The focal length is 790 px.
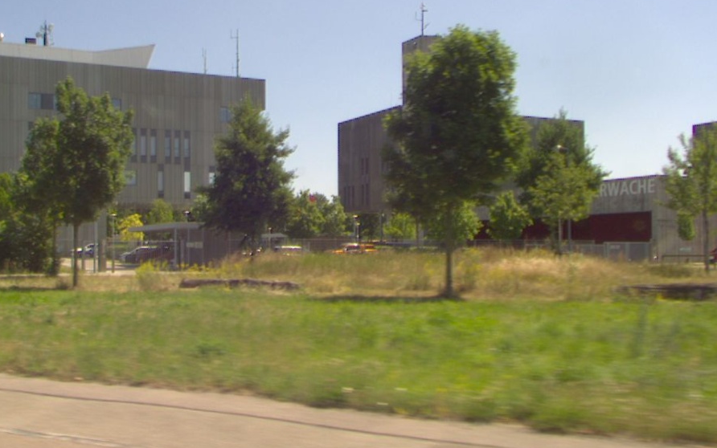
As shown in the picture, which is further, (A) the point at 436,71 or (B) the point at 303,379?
(A) the point at 436,71

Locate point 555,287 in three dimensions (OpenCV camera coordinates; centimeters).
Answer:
(537, 173, 2315)

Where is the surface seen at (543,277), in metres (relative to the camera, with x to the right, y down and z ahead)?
(5.17, 1.47, 23.62)

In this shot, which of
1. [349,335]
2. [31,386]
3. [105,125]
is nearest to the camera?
[31,386]

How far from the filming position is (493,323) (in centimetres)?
1379

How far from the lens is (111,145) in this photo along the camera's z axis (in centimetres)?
2616

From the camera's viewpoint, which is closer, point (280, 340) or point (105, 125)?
point (280, 340)

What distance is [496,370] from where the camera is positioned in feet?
27.0

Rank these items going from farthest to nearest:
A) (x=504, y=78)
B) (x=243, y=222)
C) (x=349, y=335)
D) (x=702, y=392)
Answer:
(x=243, y=222)
(x=504, y=78)
(x=349, y=335)
(x=702, y=392)

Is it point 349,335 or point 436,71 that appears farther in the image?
point 436,71

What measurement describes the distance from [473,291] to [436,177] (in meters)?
4.12

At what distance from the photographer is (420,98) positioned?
21624mm

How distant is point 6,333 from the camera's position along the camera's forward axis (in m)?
10.6

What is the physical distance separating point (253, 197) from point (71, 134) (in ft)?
53.1

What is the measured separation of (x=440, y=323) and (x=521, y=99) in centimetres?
1029

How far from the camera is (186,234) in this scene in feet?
185

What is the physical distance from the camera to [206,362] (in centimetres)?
822

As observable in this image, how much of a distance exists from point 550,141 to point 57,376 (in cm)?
4790

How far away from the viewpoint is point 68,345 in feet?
31.2

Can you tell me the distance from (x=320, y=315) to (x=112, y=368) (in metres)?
6.39

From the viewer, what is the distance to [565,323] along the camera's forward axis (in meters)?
13.9

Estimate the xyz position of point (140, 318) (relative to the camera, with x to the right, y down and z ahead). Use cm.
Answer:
(-392, 163, 1373)

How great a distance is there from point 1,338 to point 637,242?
7690 centimetres
